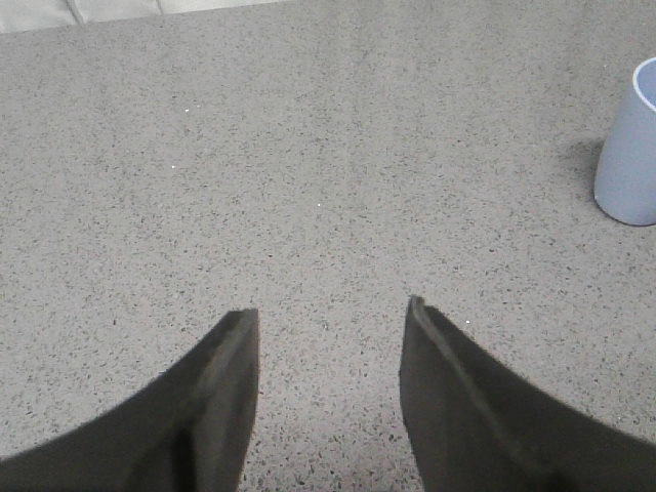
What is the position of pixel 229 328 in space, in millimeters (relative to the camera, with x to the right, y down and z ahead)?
(-21, 22, 105)

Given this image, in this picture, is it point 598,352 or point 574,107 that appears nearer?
point 598,352

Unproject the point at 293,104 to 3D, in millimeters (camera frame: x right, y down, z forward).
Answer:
(-34, -115, 487)

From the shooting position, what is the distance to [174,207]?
41.0 centimetres

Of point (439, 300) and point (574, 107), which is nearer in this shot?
point (439, 300)

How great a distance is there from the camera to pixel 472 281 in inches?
14.08

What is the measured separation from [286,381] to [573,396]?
175mm

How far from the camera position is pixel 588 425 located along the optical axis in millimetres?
70

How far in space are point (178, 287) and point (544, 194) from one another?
292 millimetres

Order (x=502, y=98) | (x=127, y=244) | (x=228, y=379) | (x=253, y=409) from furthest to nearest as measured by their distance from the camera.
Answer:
(x=502, y=98) → (x=127, y=244) → (x=253, y=409) → (x=228, y=379)

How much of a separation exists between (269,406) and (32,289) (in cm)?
19.8

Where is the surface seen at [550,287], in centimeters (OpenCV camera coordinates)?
(15.5, 4.5, 35.3)

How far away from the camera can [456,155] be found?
43.6cm

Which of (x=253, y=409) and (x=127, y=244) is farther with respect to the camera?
(x=127, y=244)

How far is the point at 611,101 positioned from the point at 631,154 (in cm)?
16.0

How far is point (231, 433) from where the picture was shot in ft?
0.310

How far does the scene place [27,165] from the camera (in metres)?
0.447

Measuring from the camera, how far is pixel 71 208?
0.413m

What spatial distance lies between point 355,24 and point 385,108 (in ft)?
0.490

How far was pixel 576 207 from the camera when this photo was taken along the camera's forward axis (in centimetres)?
39.5

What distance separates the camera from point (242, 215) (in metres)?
0.403

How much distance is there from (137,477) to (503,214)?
37.1 centimetres

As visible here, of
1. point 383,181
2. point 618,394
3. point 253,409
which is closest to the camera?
point 253,409
